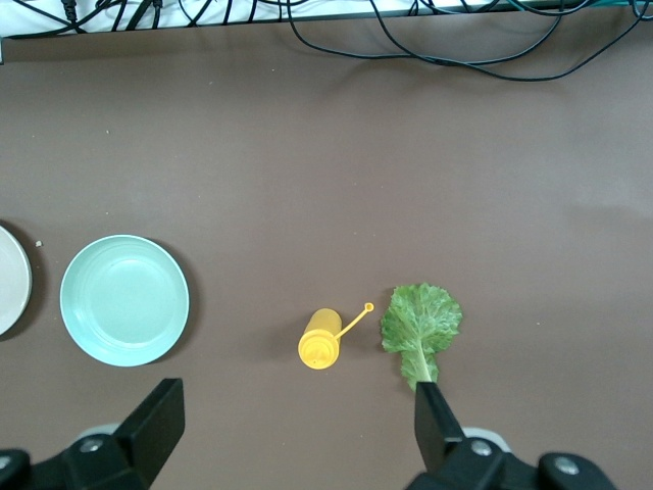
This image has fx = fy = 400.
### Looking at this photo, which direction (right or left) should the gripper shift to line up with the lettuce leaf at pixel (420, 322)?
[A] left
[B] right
[B]

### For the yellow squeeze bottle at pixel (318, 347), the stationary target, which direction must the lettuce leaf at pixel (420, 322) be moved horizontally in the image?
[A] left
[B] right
[A]

